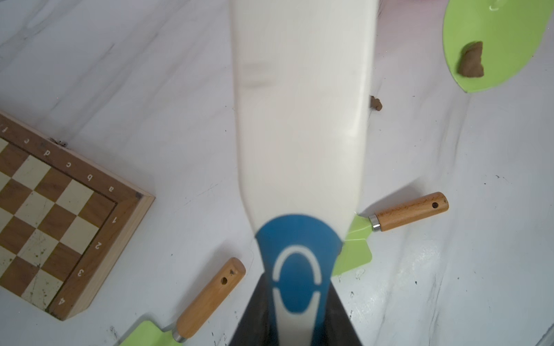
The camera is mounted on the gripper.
The z-distance from the camera to the brush located at (x=303, y=79) is 4.9 centimeters.
Checking point (x=62, y=78) against point (x=214, y=306), the farther from the camera turns out to be point (x=62, y=78).
From where the picture was taken, point (x=24, y=298) is about 23.9 centimeters away.
Point (x=62, y=78) and the brush located at (x=303, y=79) sit about 38.5 centimeters from each other.
